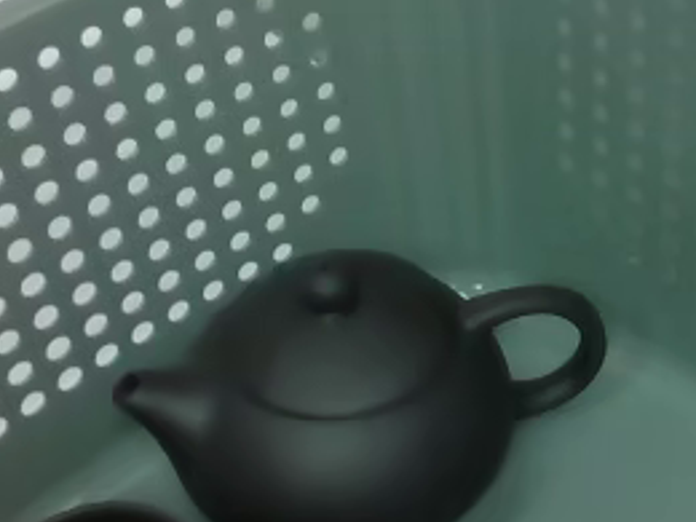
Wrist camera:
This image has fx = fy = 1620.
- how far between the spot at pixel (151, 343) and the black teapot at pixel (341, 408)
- 6.8 cm
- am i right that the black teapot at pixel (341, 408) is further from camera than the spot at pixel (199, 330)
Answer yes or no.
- no
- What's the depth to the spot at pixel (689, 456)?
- 39.6 cm
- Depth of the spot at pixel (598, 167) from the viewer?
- 39.2 cm
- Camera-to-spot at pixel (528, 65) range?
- 38.7 cm
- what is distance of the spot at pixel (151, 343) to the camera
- 40.8 cm
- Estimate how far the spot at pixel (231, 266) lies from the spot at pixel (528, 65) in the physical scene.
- 9.0 cm
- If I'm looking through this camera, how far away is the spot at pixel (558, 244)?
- 42.4 cm
